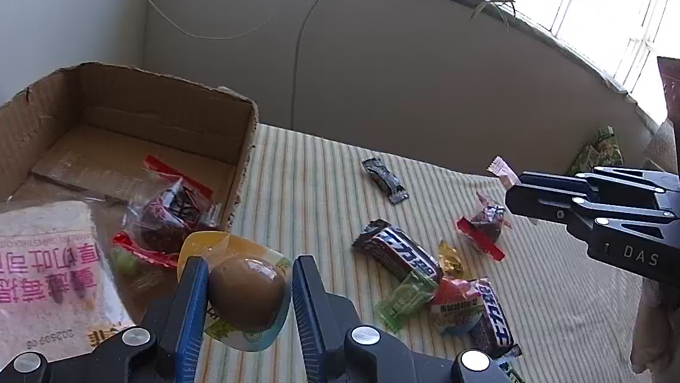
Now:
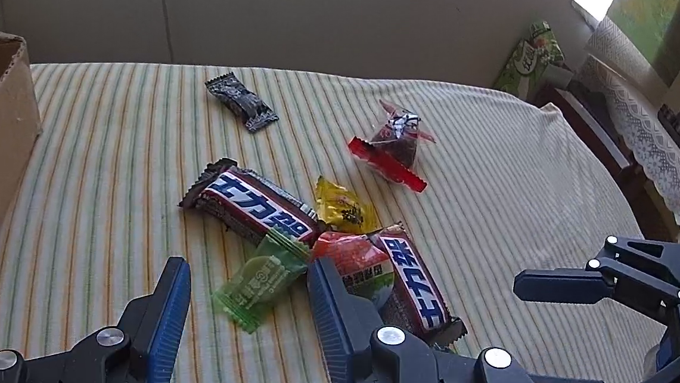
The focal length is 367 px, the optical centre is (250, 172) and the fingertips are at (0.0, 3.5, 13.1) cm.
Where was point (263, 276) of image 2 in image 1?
[407, 297]
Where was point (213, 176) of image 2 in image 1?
[377, 229]
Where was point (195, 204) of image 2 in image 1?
[364, 246]
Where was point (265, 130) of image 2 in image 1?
[401, 204]
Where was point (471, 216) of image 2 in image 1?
[530, 285]
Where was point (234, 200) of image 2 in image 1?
[393, 246]
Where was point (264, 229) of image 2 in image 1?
[410, 268]
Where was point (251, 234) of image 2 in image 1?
[399, 271]
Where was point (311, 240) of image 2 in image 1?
[437, 279]
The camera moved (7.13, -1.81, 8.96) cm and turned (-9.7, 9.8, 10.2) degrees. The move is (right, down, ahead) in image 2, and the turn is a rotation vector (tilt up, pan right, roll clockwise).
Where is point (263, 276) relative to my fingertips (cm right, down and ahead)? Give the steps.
Same point in image 1: (407, 297)
Lens distortion: too large to triangulate
Estimated depth ~ 16.1 cm
Right of the camera = (x - centre x) * depth / focal length = (263 - 250) * 16.1 / 367 = 0.6 cm
Down from the camera = (y - centre y) * depth / focal length = (276 - 172) * 16.1 / 367 = 4.6 cm
Offset = (right, down, depth) - fingertips = (0.6, 4.6, 16.1) - (0.0, 3.5, 13.1) = (0.6, 1.1, 3.0) cm
Would the fingertips close on that exact spot? no
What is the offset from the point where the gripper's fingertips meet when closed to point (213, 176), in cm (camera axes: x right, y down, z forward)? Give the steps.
Same point in image 1: (377, 229)
Lens distortion: too large to triangulate
Estimated depth ~ 19.2 cm
Right of the camera = (x - centre x) * depth / focal length = (213 - 250) * 19.2 / 367 = -1.9 cm
Down from the camera = (y - centre y) * depth / focal length = (176 - 172) * 19.2 / 367 = 0.2 cm
Offset = (right, down, depth) - fingertips = (-1.9, 0.2, 19.2) - (0.0, 3.5, 13.1) = (-1.9, -3.3, 6.1) cm
Would the fingertips close on that exact spot? no
